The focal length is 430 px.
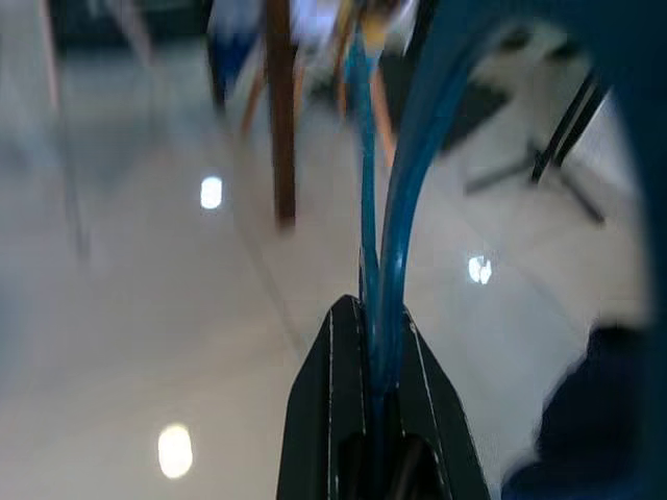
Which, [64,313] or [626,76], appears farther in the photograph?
[64,313]

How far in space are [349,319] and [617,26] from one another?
2.65 inches

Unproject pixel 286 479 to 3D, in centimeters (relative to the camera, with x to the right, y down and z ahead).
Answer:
(-0.8, 3.5, 6.4)

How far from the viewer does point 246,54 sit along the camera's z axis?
3.162ft

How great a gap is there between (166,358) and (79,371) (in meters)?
0.16

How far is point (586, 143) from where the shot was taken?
115.3 cm

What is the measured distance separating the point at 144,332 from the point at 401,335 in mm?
897

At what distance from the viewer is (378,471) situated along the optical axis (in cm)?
6.6

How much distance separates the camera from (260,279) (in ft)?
3.12

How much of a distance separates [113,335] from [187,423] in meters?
0.24

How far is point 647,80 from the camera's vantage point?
2.76 inches

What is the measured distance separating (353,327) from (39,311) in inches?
39.79

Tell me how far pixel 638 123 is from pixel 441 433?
6.9 cm

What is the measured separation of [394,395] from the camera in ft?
0.24

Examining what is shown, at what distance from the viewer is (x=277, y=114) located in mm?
886

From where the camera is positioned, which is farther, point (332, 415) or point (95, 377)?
point (95, 377)

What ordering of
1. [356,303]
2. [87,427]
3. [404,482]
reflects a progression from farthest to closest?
[87,427], [356,303], [404,482]

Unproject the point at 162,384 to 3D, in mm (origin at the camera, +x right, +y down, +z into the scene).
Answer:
(-335, 260, 813)

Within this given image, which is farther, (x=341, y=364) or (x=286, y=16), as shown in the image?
(x=286, y=16)

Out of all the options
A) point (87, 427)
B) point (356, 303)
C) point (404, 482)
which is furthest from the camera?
point (87, 427)

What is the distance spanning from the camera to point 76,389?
80.3cm

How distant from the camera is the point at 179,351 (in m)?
0.85

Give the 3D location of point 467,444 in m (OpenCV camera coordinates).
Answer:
(0.021, 0.031, 0.068)
